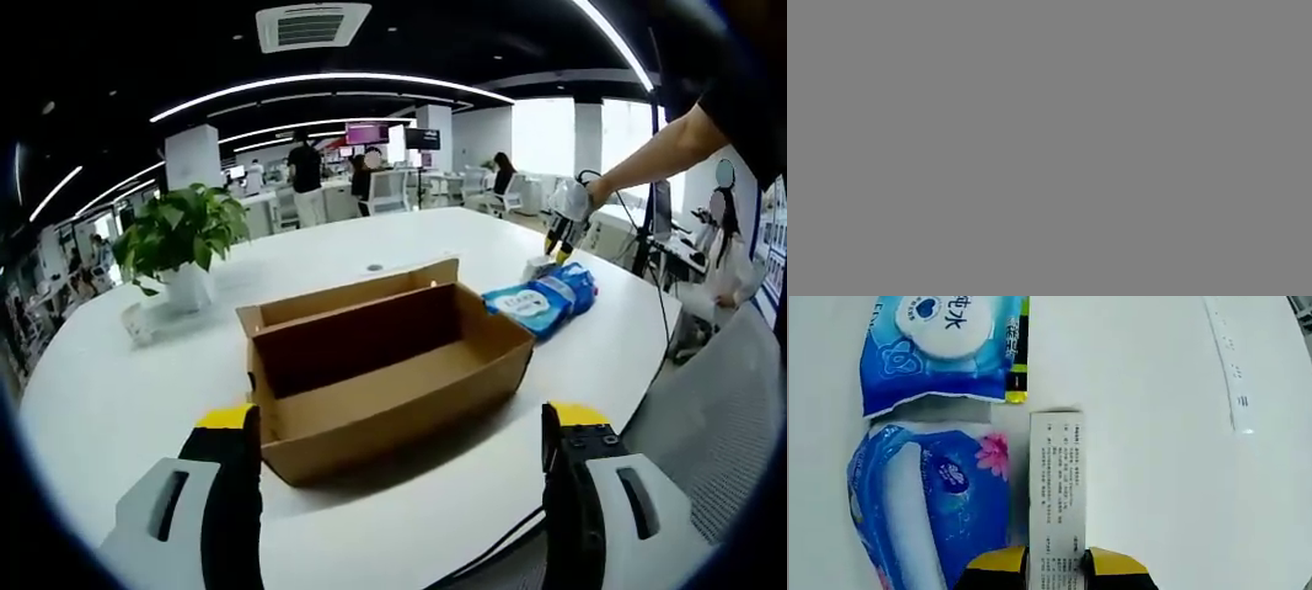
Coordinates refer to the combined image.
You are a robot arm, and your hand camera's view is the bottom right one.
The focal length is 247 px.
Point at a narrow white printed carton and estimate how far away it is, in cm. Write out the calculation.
Location: (1057, 524)
Edge pixels: (1028, 518), (1084, 519)
Size in the image = √((1084 − 1028)² + (519 − 518)²) = 56 px
Actual size ≈ 2.7 cm
Depth = focal length × actual size ÷ size in the image = 247 × 2.7 ÷ 56 = 11.9 cm
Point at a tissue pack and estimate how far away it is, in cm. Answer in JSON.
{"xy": [930, 506], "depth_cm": 9.8}
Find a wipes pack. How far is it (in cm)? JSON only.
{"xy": [947, 315], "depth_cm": 13.9}
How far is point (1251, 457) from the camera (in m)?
0.249
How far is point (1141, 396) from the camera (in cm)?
20.9
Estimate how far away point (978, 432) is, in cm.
12.6
